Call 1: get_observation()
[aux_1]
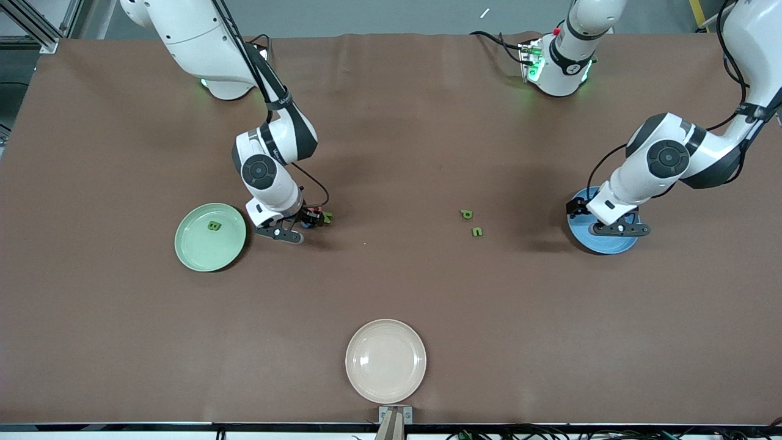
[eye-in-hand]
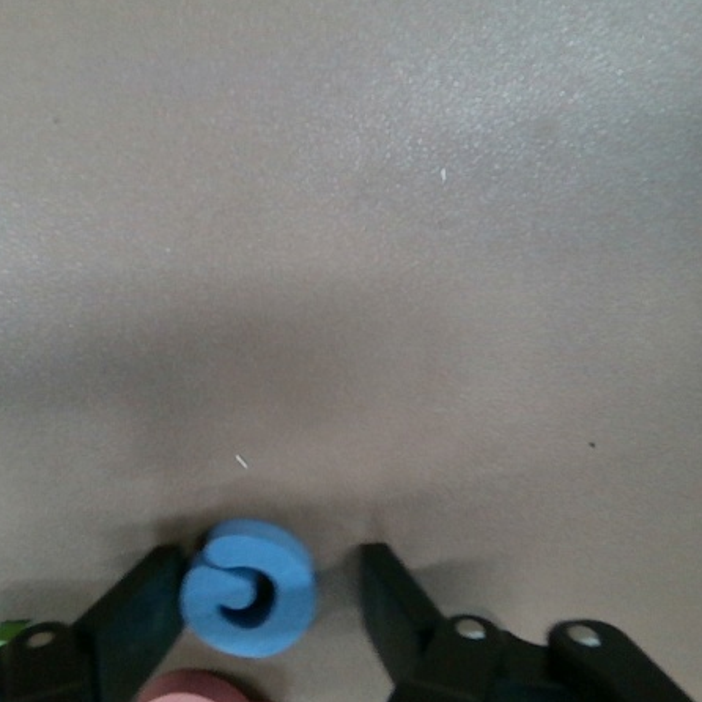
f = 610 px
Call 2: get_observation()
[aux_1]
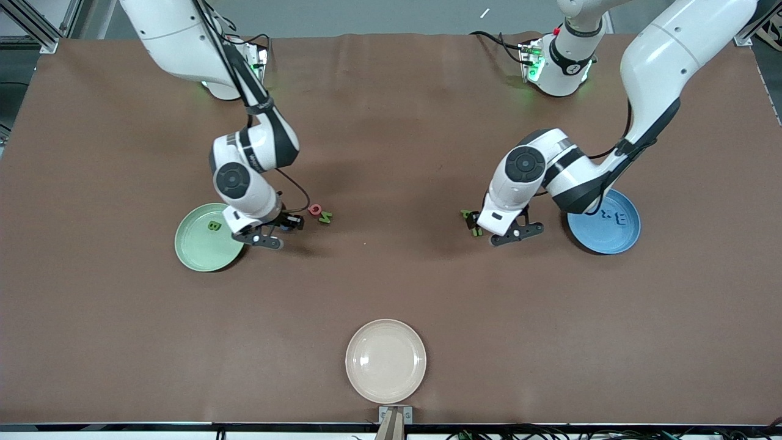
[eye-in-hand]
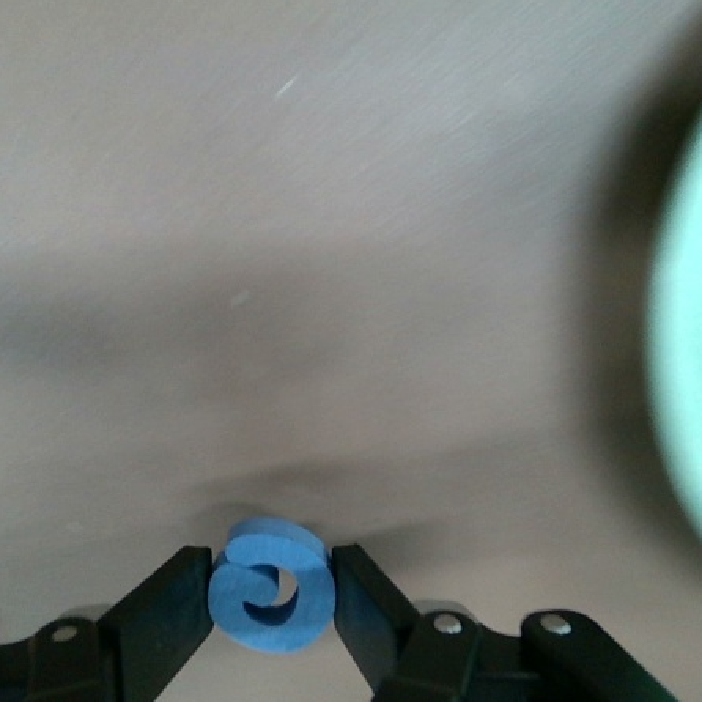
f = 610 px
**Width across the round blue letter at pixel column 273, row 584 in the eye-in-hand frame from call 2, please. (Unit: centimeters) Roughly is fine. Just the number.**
3

